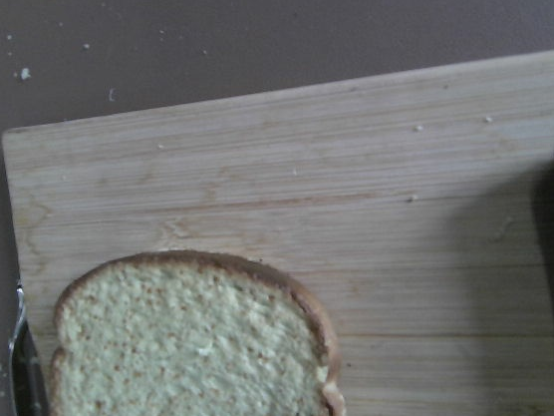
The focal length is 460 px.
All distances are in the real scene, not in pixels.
Query: I want to know how far the point at [259, 159] is from the point at [444, 351]. Reply in plain English.
Result: The direct distance between the point at [259, 159] and the point at [444, 351] works out to 9.0 cm.
Query: From the camera, how far is the point at [510, 310]? Reply in plain English.
Result: The photo places the point at [510, 310] at a depth of 14.8 cm.
Query: Estimate the camera's range to the point at [58, 399]. Reply in plain English.
Result: The point at [58, 399] appears at a camera distance of 16.8 cm.
Query: What is the distance between the point at [254, 340] and the point at [141, 342], measured point to point? Reply in plain English.
Result: The Euclidean distance from the point at [254, 340] to the point at [141, 342] measures 4.1 cm.
Query: How far do you reckon the point at [249, 202] is from the point at [58, 399]? Reply in plain English.
Result: Taking depth into account, the point at [249, 202] and the point at [58, 399] are 10.2 cm apart.
